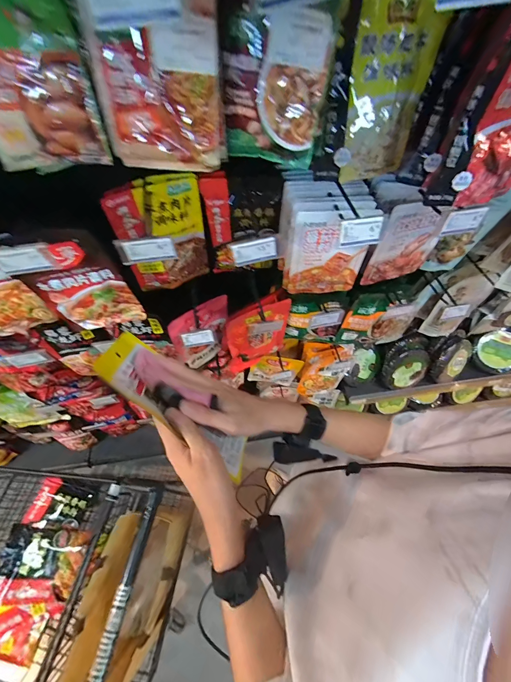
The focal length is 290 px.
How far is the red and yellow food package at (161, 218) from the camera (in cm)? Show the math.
Opposite edges: (135, 180), (180, 286)
Real span ≈ 23.5 cm
Apparent span = √((180 - 135)² + (286 - 180)²) = 115 px
Depth = focal length × real span / apparent span = 290 × 23.5 / 115 = 59.3 cm
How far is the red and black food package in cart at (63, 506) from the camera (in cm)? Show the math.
Opposite edges: (20, 523), (96, 488)
Real span ≈ 22.5 cm
Apparent span = √((96 - 20)² + (523 - 488)²) = 84 px
Depth = focal length × real span / apparent span = 290 × 22.5 / 84 = 77.7 cm
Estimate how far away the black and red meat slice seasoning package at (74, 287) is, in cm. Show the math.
Opposite edges: (16, 237), (145, 318)
Real span ≈ 28.3 cm
Apparent span = √((145 - 16)² + (318 - 237)²) = 152 px
Depth = focal length × real span / apparent span = 290 × 28.3 / 152 = 54.0 cm
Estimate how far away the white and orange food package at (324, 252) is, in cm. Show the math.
Opposite edges: (285, 251), (367, 251)
Real span ≈ 16.6 cm
Apparent span = 367 - 285 = 82 px
Depth = focal length × real span / apparent span = 290 × 16.6 / 82 = 58.7 cm
